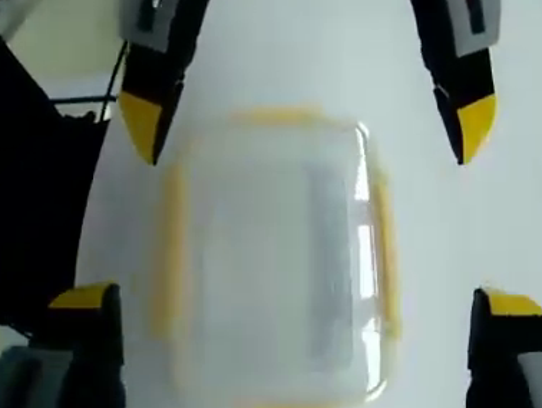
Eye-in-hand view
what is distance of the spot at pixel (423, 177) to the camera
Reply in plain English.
The camera sees the spot at pixel (423, 177) at a depth of 28.6 centimeters.

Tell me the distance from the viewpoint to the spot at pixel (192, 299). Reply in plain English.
From where the picture was taken, the spot at pixel (192, 299) is about 24.8 centimeters away.

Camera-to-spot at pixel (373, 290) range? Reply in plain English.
From the viewpoint of this photo, the spot at pixel (373, 290) is 25.2 centimeters away.

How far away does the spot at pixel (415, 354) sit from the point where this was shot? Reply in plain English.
The z-distance from the camera to the spot at pixel (415, 354) is 23.2 centimeters.

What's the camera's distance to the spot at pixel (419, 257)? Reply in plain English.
The spot at pixel (419, 257) has a depth from the camera of 26.0 centimeters.

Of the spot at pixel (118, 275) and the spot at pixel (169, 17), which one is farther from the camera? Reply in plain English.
Seen from the camera, of the spot at pixel (169, 17) and the spot at pixel (118, 275) the further one is the spot at pixel (118, 275).

